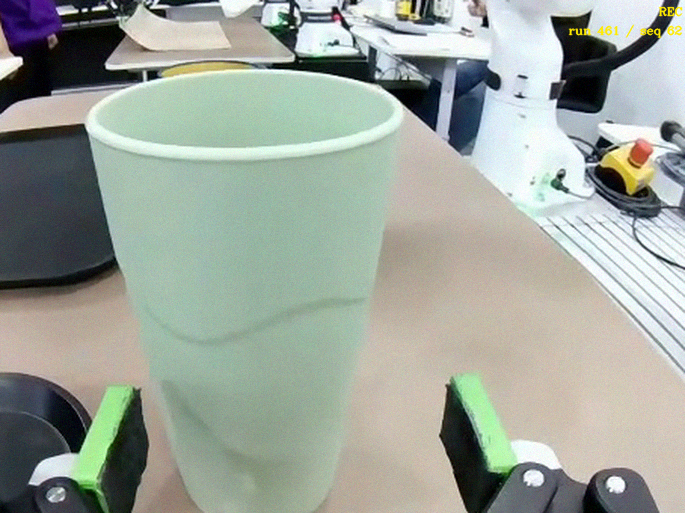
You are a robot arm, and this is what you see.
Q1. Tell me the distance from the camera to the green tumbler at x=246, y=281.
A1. 124 millimetres

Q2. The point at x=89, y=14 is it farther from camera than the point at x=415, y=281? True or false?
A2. True

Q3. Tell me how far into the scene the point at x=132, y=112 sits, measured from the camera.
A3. 159 millimetres

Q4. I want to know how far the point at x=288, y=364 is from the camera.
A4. 143 millimetres

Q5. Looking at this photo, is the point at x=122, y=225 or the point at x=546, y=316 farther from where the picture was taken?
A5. The point at x=546, y=316

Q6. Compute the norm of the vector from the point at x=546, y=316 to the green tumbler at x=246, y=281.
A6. 263 millimetres

